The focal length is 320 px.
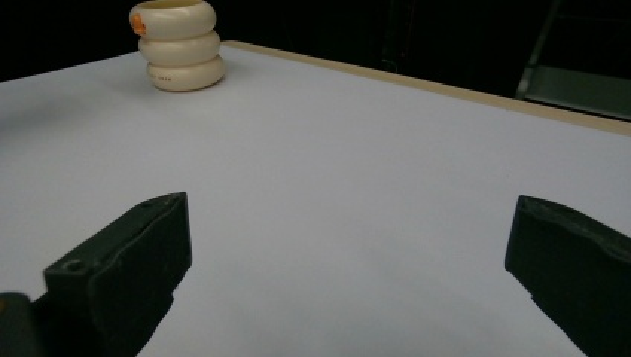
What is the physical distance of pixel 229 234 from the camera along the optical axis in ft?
0.745

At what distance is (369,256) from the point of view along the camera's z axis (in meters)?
0.208

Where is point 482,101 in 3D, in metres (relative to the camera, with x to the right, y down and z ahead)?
(0.217, -0.100, 0.412)

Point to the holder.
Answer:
[176,45]

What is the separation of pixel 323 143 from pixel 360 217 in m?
0.108

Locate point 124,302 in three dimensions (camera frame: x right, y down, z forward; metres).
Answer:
(-0.037, 0.024, 0.062)

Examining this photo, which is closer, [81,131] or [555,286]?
[555,286]

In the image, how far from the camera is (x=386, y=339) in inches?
6.50

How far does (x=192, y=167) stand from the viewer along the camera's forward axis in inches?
11.59

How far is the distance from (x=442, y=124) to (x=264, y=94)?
224 millimetres

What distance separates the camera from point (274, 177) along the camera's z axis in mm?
278

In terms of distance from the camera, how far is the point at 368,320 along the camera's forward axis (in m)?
0.174

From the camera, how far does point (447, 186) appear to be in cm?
26.1

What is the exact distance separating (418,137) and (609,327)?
273mm

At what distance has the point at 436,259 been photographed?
20.4 cm

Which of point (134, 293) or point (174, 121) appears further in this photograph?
point (174, 121)

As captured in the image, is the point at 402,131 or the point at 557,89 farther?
the point at 557,89

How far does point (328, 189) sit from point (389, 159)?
7.0 cm
